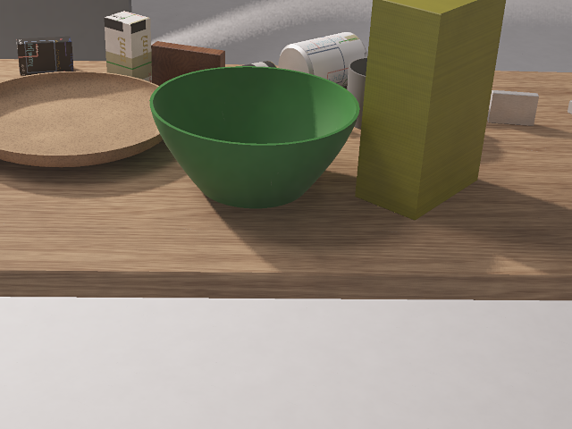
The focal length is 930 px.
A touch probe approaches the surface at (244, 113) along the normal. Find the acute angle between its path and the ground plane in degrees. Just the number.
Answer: 29
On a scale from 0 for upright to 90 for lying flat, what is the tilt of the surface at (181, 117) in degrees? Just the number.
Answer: 27
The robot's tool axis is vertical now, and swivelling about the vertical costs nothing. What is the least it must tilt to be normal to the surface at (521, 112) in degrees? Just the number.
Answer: 90
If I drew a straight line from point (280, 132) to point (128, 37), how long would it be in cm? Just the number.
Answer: 27.5
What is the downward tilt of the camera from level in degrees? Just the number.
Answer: 29
